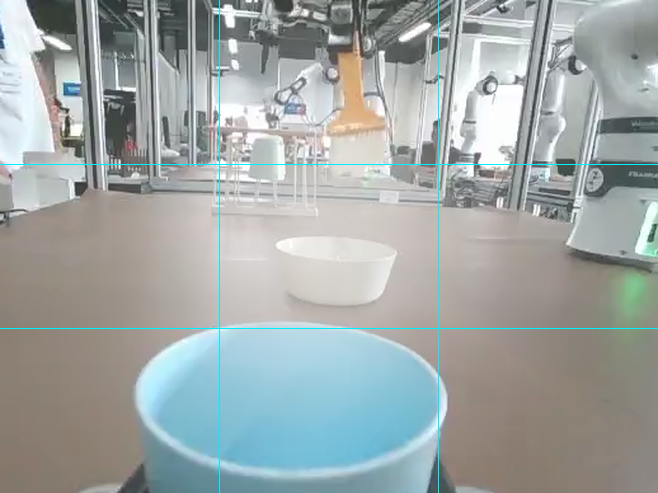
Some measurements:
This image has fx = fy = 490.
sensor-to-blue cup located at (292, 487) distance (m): 0.085
